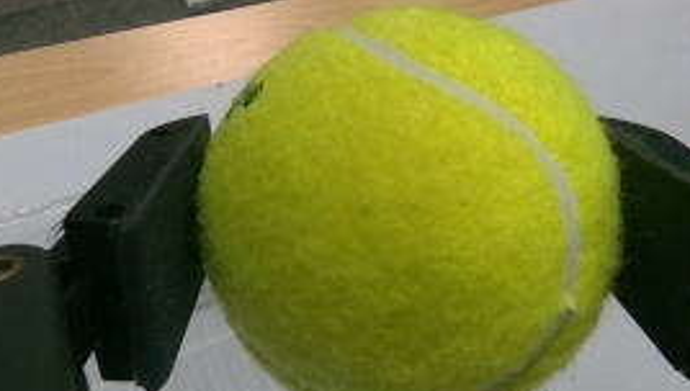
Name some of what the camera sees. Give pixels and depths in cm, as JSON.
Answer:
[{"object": "tennis ball", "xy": [410, 214], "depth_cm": 7.2}]

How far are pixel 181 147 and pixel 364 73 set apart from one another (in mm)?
36

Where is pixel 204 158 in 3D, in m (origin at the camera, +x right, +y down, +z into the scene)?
(-0.026, -0.007, 0.103)

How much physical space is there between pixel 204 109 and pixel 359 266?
0.272 meters

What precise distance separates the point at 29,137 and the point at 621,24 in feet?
1.347

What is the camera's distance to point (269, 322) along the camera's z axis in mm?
84

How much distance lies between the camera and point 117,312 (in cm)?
7.8

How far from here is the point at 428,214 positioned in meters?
0.072

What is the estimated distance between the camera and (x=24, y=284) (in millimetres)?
71

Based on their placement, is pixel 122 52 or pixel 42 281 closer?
pixel 42 281

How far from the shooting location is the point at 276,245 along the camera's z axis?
0.261 feet

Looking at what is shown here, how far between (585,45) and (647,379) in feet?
0.817

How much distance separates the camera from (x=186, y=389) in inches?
8.63

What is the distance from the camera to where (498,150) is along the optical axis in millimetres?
73

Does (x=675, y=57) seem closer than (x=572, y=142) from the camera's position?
No

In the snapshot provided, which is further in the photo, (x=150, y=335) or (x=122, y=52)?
(x=122, y=52)

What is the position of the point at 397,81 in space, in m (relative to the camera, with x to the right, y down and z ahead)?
(0.007, -0.016, 0.077)

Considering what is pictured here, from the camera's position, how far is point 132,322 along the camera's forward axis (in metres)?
0.079
